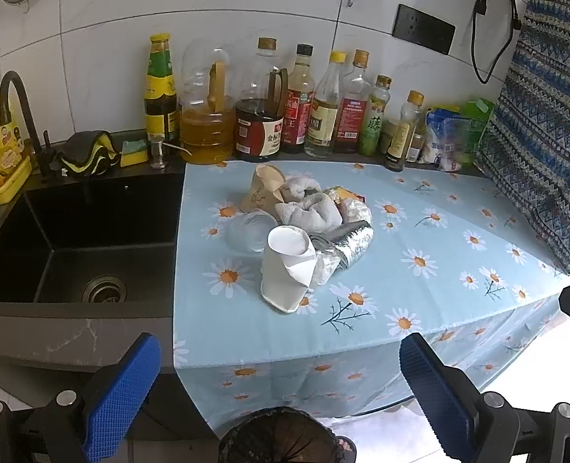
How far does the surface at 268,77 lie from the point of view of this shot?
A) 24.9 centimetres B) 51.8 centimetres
B
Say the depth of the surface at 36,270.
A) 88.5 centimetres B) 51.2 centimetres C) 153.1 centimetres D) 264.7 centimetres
B
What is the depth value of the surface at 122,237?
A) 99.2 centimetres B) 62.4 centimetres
B
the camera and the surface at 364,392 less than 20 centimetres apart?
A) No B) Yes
A
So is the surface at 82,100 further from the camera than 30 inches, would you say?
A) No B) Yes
A
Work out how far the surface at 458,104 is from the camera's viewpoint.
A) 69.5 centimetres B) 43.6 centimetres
A
